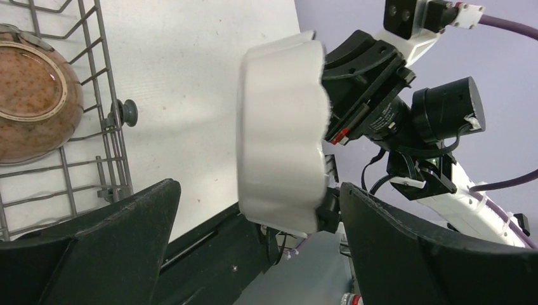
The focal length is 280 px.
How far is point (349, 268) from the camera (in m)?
0.926
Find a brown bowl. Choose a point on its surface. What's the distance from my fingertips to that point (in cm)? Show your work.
Where the fingertips would meet: at (257, 187), depth: about 14.9 cm
Brown bowl: at (32, 101), depth: about 23.0 cm
Ahead = object depth - fingertip depth = 23.0 - 14.9 = 8.1 cm
Right of the fingertips: about -19.5 cm
Down from the fingertips: about -6.3 cm
Straight-line distance = sqrt(ahead^2 + right^2 + down^2) = sqrt(8.1^2 + (-19.5)^2 + (-6.3)^2) = 22.0 cm
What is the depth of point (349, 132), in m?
0.264
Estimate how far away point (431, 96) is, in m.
0.282
